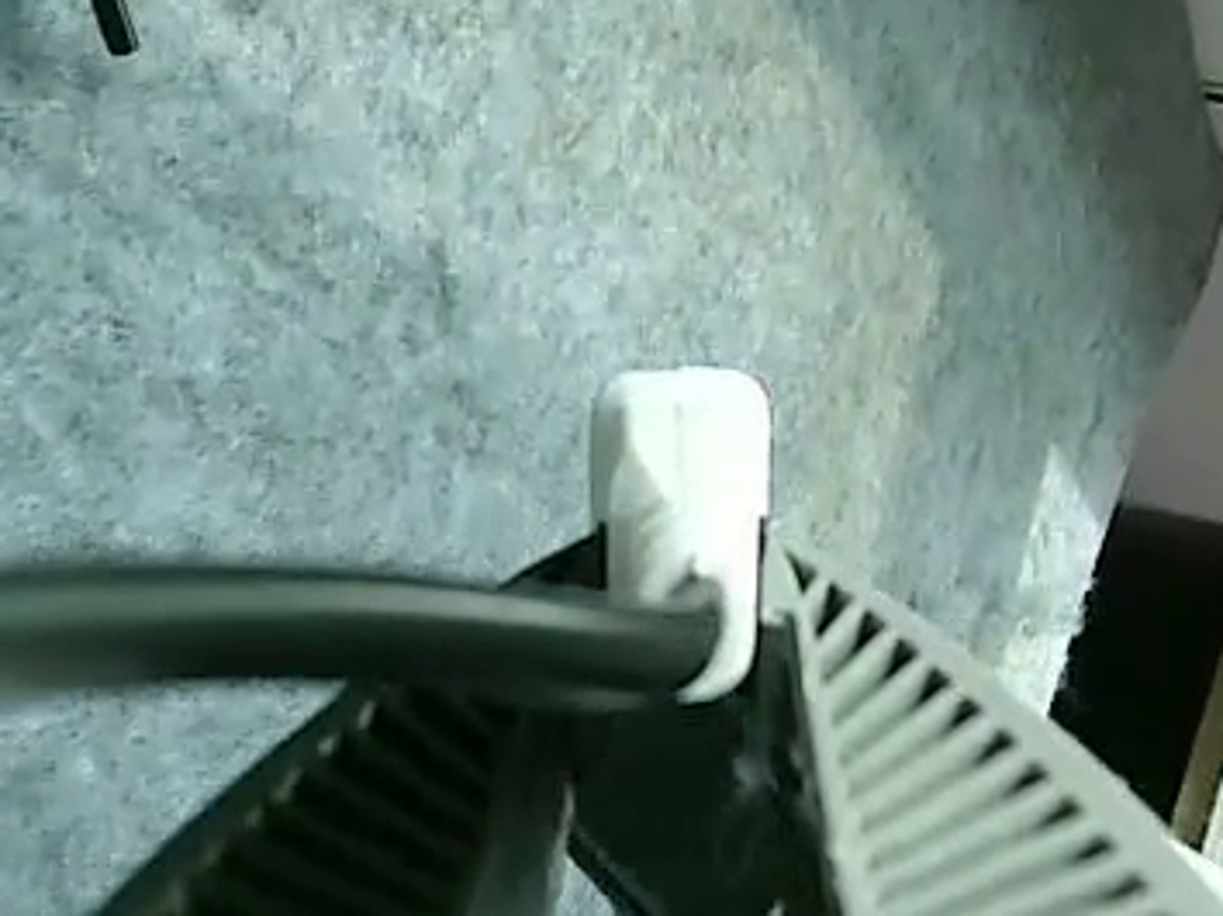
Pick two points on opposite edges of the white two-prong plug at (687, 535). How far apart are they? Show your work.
True span ≈ 1.2 cm
Opposite edges: (606, 535), (765, 535)
Span in pixels = 765 − 606 = 159 px
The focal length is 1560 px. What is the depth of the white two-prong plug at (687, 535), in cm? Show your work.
Distance from the camera = focal length × true span ÷ span in pixels = 1560 × 1.2 ÷ 159 = 11.8 cm
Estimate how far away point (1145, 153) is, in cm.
64.0
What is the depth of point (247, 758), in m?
0.246
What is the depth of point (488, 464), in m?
0.287
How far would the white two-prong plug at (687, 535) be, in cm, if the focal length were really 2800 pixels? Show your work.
Distance from the camera = focal length × true span ÷ span in pixels = 2800 × 1.2 ÷ 159 = 21.1 cm
